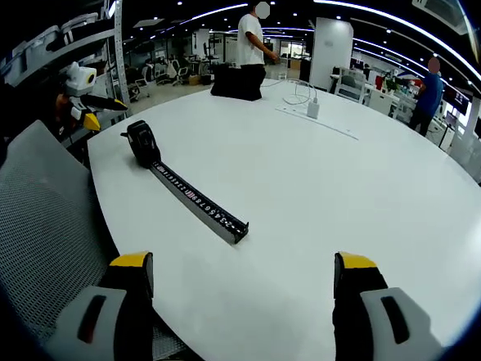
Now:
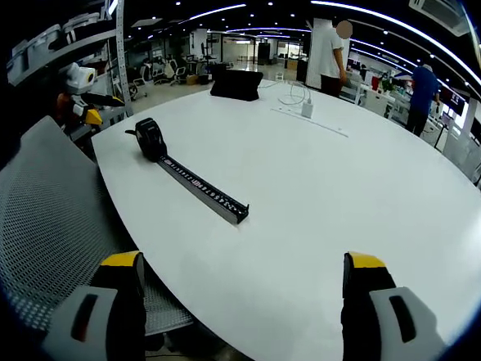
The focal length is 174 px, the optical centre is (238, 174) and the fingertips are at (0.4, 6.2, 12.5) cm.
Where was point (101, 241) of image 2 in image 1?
[90, 256]
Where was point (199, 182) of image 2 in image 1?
[193, 193]
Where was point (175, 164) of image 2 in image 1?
[168, 171]
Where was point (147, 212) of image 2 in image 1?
[136, 226]
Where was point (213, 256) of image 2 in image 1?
[209, 271]
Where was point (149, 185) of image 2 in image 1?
[140, 194]
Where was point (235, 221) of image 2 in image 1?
[233, 240]
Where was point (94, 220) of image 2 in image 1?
[84, 232]
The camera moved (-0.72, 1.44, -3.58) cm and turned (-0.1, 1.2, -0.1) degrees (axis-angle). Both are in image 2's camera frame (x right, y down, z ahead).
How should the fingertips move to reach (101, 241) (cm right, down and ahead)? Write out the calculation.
Match in image 1: (90, 256)
Lens distortion: too large to triangulate
Estimated depth ≈ 18.6 cm
Right of the camera ≈ -20.7 cm
Down from the camera ≈ 10.2 cm
Offset = (right, down, depth) - fingertips = (-20.7, 10.2, 18.6) - (0.4, 6.2, 12.5) = (-21.1, 4.0, 6.1) cm
Between the fingers? no
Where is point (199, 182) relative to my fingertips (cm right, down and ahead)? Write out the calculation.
Match in image 1: (193, 193)
Lens distortion: small
Without the rotation = (193, 193) rotated by (0.1, -1.2, 0.1) degrees = (189, 193)
Disparity in y = 193 - 182 = 11 px
Pixels from centre = 193 - 174 = 19 px
Depth = (focal length × move down - pixels from centre × move ahead) / disparity = (174 × 1.44 - 19 × (-3.58)) / 11 = (250.56 - (-68.02)) / 11 = 318.58 / 11 = 29.0 cm
Right of the camera = (x - centre x) × depth / focal length = (199 - 238) × 29.0 / 174 = -6.5 cm
Down from the camera = (y - centre y) × depth / focal length = (182 - 174) × 29.0 / 174 = 1.3 cm
Offset = (right, down, depth) - fingertips = (-6.5, 1.3, 29.0) - (0.4, 6.2, 12.5) = (-6.9, -4.9, 16.5) cm
Between the fingers? no
